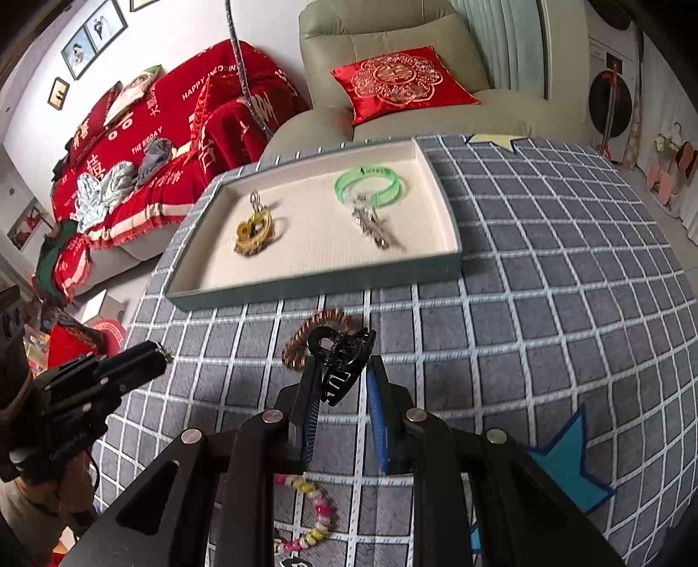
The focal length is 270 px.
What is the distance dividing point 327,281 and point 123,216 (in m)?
1.366

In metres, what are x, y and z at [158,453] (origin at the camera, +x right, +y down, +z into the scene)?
(-0.178, 0.152, 0.182)

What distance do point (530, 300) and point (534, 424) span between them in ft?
0.322

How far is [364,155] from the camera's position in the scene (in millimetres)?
320

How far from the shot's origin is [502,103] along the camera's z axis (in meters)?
0.565

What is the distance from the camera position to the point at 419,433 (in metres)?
0.067

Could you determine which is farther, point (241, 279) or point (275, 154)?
point (275, 154)

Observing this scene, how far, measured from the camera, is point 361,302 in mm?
220

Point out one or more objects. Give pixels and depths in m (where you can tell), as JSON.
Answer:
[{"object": "shallow cream-lined tray", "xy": [314, 286], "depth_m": 0.219}, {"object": "red-covered sofa", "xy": [169, 109], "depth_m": 1.021}, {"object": "green bangle", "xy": [371, 183]}, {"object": "brown beaded bracelet", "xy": [301, 340]}, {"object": "yellow beaded bracelet", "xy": [255, 236]}]

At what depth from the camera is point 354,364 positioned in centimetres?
10.9

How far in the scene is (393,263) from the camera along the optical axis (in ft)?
0.630

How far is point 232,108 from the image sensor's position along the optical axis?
2.231ft

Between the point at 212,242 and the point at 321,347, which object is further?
the point at 212,242

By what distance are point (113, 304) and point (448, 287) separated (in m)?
1.754

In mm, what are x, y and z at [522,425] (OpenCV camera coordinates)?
(120, 85, 133)

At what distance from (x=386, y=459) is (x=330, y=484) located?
11.8 cm

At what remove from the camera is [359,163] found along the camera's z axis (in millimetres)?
329

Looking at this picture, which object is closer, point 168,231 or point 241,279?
point 241,279
